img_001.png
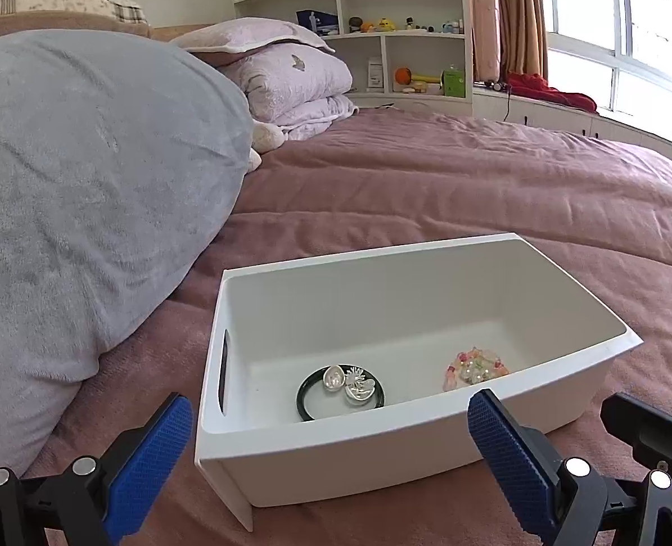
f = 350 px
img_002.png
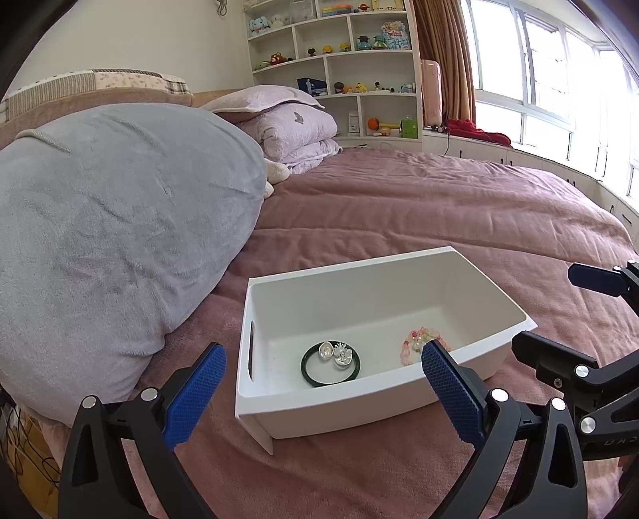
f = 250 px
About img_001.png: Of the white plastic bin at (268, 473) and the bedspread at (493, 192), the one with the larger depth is the bedspread.
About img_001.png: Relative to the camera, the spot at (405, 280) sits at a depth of 12.3 in.
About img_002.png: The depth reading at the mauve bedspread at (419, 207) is 22.1 in.
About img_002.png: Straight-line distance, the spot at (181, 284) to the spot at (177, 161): 6.5 in.
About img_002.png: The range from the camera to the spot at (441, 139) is 57.1 in.
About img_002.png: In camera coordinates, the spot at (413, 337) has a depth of 12.4 in.
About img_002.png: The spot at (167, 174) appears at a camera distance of 9.4 in.
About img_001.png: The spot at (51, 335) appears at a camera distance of 7.5 in.
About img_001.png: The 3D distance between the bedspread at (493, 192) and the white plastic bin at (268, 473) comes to 21.8 in.
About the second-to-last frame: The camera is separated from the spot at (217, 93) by 15.1 in.
